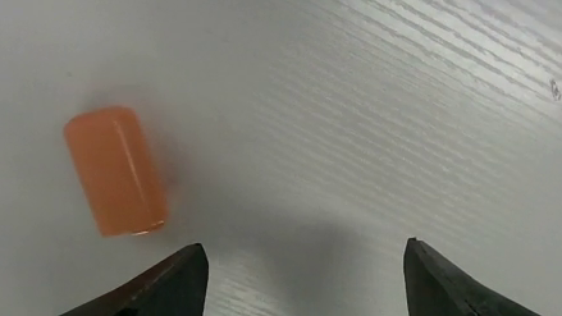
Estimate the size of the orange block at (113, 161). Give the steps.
True span: about 4.2 cm
Endpoints: (95, 111), (140, 233)
Span in pixels = sqrt((140 - 95)^2 + (233 - 111)^2) = 130 px
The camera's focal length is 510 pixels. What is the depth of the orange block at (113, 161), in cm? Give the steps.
Distance from the camera = focal length * true span / span in pixels = 510 * 4.2 / 130 = 16.5 cm
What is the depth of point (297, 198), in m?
0.179
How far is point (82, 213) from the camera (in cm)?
17.5
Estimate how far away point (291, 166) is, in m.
0.177
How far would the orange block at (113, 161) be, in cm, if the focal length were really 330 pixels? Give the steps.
Distance from the camera = focal length * true span / span in pixels = 330 * 4.2 / 130 = 10.7 cm
